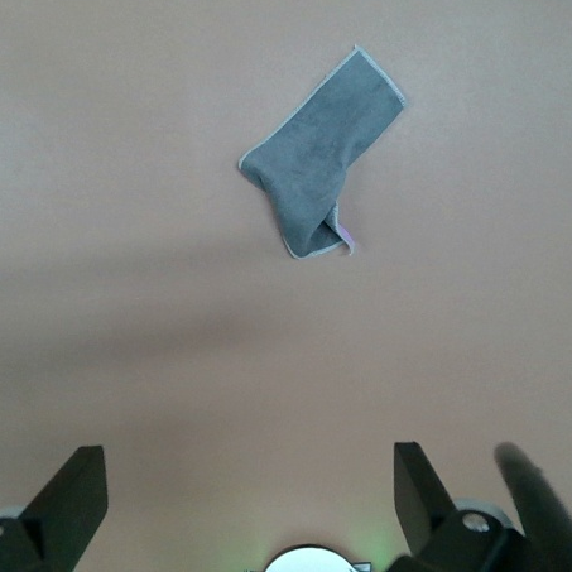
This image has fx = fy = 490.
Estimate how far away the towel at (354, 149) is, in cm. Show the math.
True size ≈ 21.0 cm
Opposite edges: (278, 223), (404, 101)
Size in the image = √((404 − 278)² + (223 − 101)²) = 175 px
Distance from the camera = focal length × true size ÷ size in the image = 490 × 21.0 ÷ 175 = 58.8 cm
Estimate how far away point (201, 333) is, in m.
0.648
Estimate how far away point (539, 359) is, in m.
0.653
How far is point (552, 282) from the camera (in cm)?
62.9
